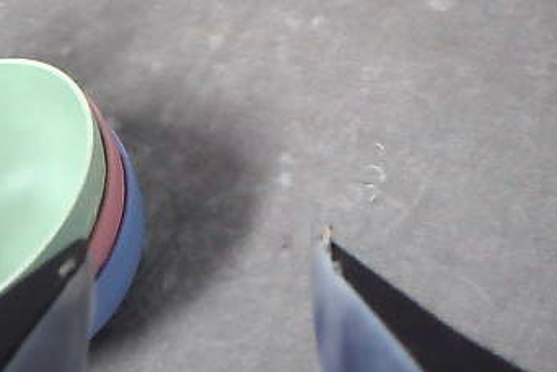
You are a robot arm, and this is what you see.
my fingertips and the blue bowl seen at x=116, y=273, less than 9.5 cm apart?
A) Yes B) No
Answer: B
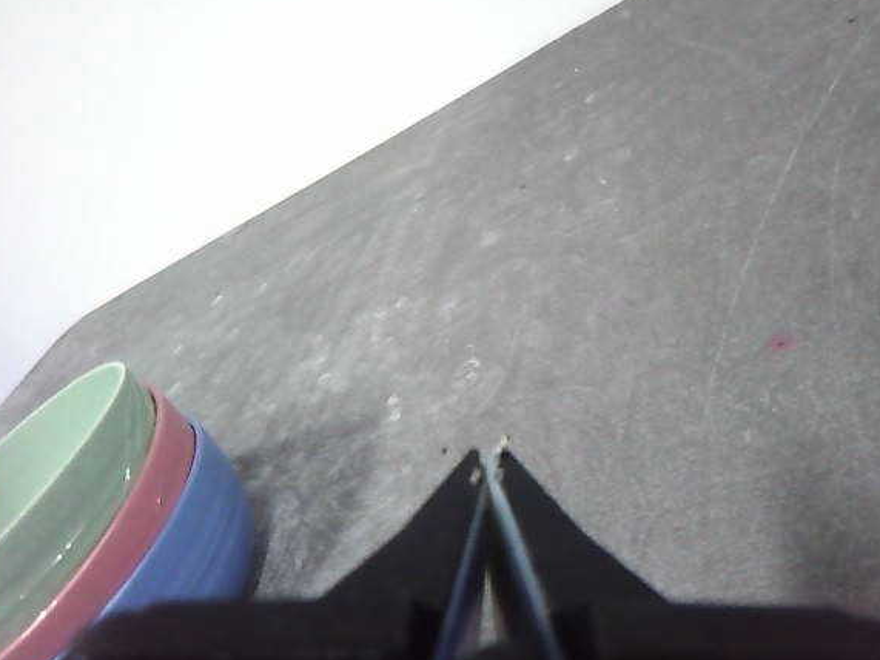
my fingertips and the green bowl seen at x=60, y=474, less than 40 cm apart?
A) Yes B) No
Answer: A
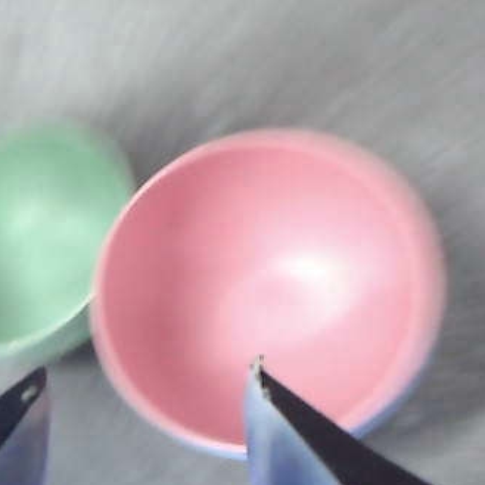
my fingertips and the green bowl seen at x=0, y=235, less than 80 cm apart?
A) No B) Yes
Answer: B
